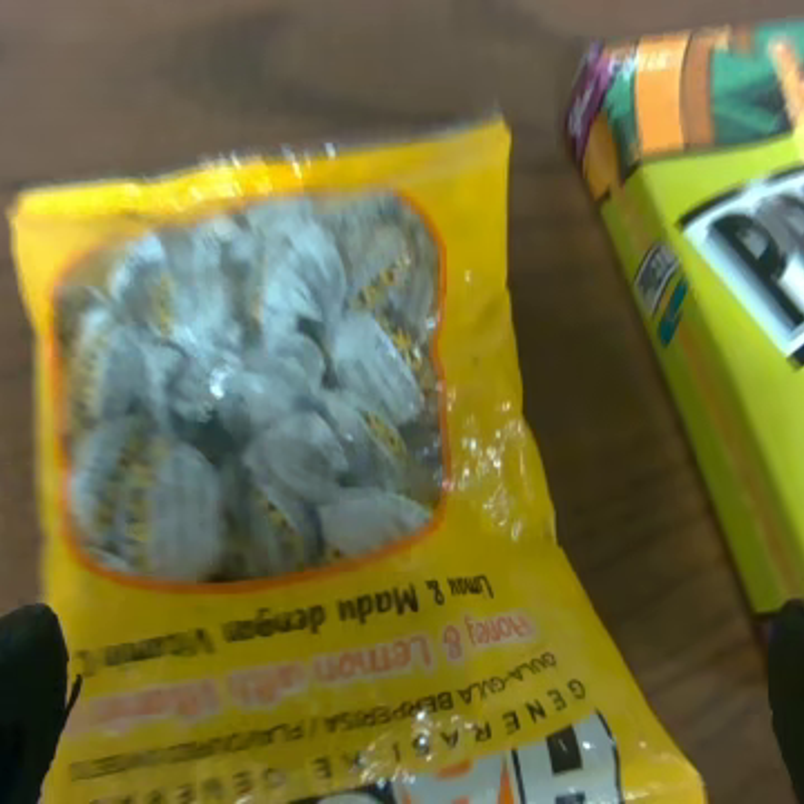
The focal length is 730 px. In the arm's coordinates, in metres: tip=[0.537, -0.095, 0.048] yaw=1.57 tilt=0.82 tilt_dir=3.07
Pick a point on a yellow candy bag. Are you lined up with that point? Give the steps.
Yellow candy bag: at (313, 510)
Going straight down, the gripper lands at: (381, 676)
Error right in the picture ≈ -0.014 m
Error up in the picture ≈ 0.027 m
Picture right, in the arm's axes = (cos(yaw), sin(yaw)) = (cos(1.57), sin(1.57)) = (0.001, 1.000)
Picture up, in the arm's axes = (-sin(yaw), cos(yaw)) = (-1.000, 0.001)
Move = error right × picture right + error up × picture up = -0.014 × (0.001, 1.000) + 0.027 × (-1.000, 0.001) = (-0.027, -0.014) m
Goal = tip + move = (0.537, -0.095) + (-0.027, -0.014) = (0.510, -0.109) m
Distance to move = √((-0.027)² + (-0.014)²) = 0.030 m
Lined up (within 0.02 m)? 0.030 ≥ 0.02, so no
